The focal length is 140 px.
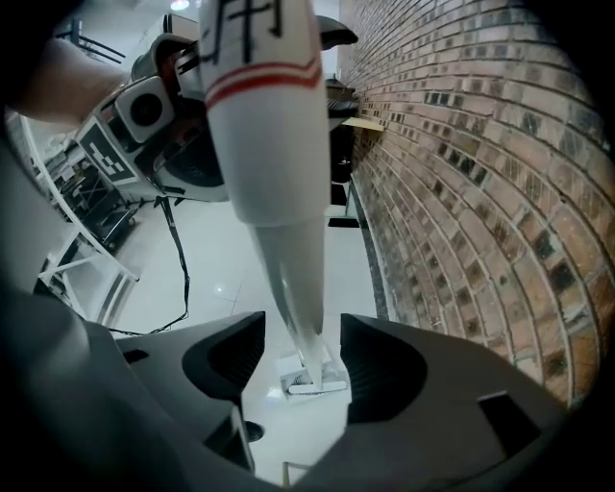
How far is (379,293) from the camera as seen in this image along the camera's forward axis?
2.344 feet

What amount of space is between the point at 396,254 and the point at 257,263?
78.8 centimetres

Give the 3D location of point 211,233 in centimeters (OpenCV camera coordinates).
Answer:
(-73.5, -9.0, 106.0)

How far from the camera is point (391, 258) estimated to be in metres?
0.660

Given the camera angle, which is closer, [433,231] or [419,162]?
[433,231]

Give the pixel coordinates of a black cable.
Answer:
[180, 257]

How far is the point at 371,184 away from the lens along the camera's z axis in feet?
3.182

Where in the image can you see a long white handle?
(264, 126)

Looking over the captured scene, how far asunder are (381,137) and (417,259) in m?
0.819

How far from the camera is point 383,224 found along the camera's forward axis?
77.1 cm

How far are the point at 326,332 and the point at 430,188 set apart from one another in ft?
2.485

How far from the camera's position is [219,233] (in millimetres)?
1061

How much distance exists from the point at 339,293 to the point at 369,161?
1.010 m

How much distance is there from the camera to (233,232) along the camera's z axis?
42.06 inches

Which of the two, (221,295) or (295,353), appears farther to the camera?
(221,295)

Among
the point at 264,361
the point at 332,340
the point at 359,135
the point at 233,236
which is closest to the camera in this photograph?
the point at 264,361

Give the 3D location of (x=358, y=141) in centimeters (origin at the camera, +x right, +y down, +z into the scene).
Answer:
(57.4, -105.1, 125.3)

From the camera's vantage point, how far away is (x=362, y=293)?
0.774m

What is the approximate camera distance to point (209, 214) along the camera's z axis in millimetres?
1215

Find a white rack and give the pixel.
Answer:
(78, 260)
